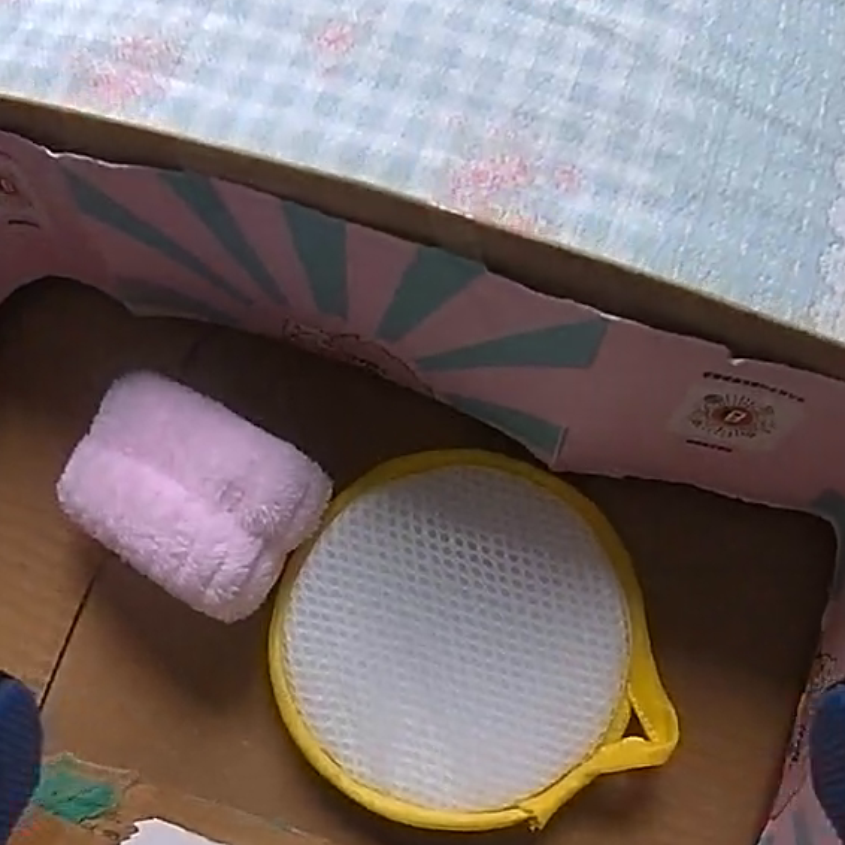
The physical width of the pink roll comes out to 4.9 cm.
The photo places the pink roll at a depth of 24.0 cm.
